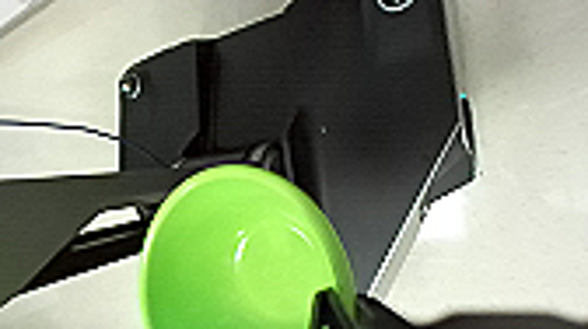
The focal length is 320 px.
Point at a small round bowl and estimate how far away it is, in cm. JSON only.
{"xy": [246, 253], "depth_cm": 19.4}
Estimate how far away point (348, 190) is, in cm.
43.6
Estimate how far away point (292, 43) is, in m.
0.488
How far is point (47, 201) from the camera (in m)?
0.214
